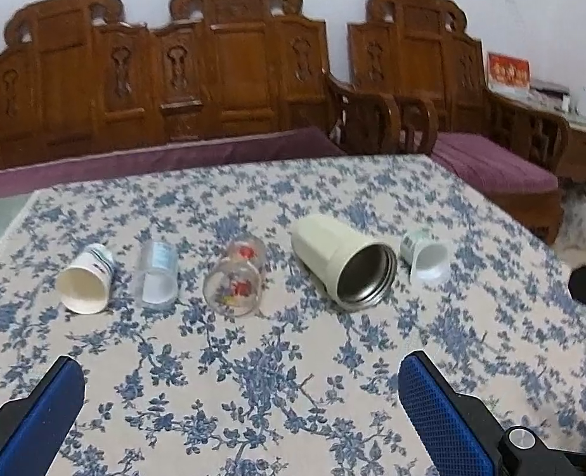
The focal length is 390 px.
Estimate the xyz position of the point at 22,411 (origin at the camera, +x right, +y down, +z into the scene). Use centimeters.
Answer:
(-6.4, 4.2, 7.1)

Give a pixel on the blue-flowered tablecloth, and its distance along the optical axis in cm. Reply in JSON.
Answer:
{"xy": [243, 418], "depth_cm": 33.1}

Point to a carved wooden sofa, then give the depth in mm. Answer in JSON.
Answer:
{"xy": [178, 82], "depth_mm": 1373}

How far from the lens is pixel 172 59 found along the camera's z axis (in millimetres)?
1342

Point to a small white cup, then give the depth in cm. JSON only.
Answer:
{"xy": [424, 255], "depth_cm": 53.1}

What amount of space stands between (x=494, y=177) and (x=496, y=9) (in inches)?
42.96

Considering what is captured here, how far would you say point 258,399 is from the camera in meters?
0.35

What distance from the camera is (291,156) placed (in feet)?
4.15

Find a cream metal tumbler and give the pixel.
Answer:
(344, 267)

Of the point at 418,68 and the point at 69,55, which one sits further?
the point at 418,68

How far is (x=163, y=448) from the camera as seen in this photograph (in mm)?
295

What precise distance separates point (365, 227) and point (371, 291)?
19.0 centimetres

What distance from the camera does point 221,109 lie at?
143.8 centimetres

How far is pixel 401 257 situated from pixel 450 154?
86.5cm

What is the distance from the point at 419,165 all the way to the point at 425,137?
192 millimetres

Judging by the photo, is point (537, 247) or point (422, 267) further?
point (537, 247)

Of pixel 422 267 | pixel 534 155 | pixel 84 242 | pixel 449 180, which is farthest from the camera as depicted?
pixel 534 155

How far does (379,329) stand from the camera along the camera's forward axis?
1.454 ft

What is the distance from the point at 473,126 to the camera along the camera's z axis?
5.486ft

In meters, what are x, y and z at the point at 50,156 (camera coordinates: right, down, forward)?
(-0.962, -0.337, 1.323)

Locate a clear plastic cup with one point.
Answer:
[158, 274]

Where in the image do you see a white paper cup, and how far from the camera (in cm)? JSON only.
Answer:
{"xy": [86, 278], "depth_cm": 42.4}

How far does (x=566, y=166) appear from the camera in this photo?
1271 mm
